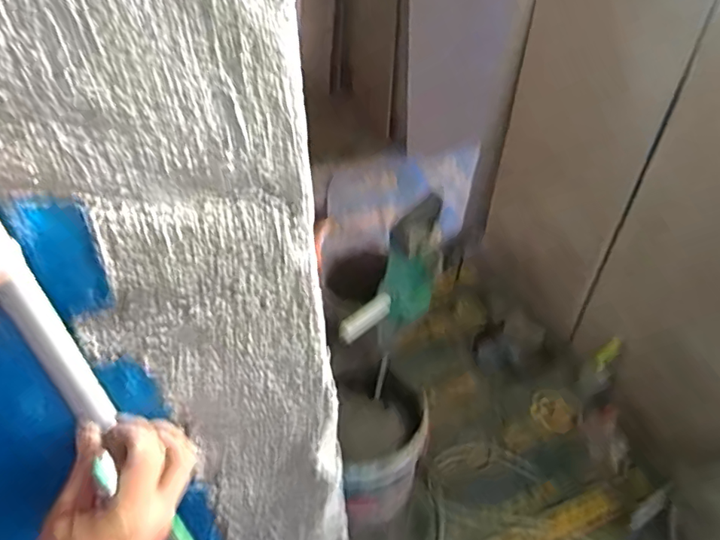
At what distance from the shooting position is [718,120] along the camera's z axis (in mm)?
1232

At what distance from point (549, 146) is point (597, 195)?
278mm

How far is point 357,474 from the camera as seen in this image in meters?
1.133

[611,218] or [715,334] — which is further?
[611,218]

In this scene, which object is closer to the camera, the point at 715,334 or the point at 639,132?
the point at 715,334

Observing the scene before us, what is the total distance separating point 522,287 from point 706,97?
31.42 inches

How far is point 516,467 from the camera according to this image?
4.784 ft

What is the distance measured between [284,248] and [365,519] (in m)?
1.208

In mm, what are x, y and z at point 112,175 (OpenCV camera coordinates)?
(-129, -49, 283)

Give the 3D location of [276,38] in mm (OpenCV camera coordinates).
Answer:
(-43, -119, 272)

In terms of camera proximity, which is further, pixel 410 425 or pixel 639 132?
pixel 639 132

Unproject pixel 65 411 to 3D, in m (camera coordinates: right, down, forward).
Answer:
(-0.202, 0.098, 0.373)

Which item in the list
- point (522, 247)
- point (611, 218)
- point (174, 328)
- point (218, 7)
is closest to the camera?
point (218, 7)

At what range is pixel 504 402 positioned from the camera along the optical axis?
61.65 inches

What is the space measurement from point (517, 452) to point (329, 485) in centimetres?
108.8

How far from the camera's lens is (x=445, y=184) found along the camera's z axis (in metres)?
2.307

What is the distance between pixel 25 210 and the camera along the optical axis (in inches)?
11.00

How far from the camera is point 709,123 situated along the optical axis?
1250mm

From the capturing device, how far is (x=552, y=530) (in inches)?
52.69

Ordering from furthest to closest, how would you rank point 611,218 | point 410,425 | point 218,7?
point 611,218
point 410,425
point 218,7

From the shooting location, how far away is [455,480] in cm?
147.4

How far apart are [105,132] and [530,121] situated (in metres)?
1.785

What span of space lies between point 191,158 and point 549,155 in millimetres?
1686
